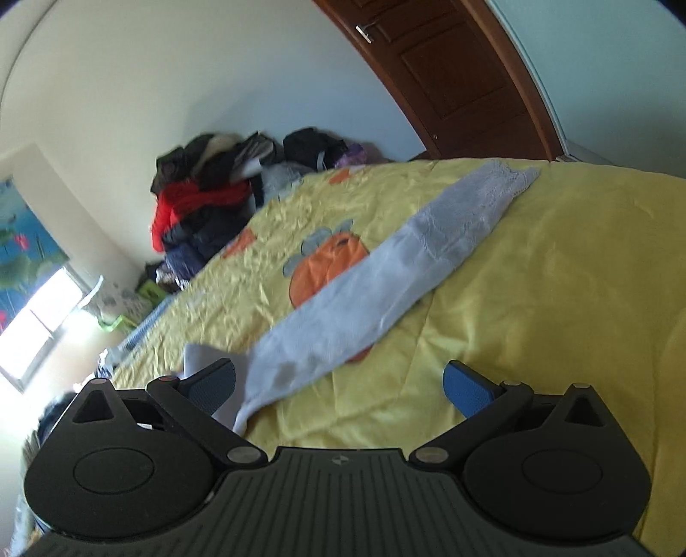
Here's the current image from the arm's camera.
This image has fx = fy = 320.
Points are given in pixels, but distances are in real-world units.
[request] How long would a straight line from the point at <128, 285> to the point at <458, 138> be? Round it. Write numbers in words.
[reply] nine feet
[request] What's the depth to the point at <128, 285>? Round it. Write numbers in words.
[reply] eight feet
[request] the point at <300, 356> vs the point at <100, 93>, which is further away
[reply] the point at <100, 93>
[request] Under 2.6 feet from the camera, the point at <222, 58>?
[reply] no
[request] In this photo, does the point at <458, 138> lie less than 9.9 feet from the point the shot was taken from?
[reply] yes
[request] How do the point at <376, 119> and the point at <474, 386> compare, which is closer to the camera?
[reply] the point at <474, 386>
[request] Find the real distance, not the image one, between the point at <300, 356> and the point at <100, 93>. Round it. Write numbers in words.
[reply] nine feet
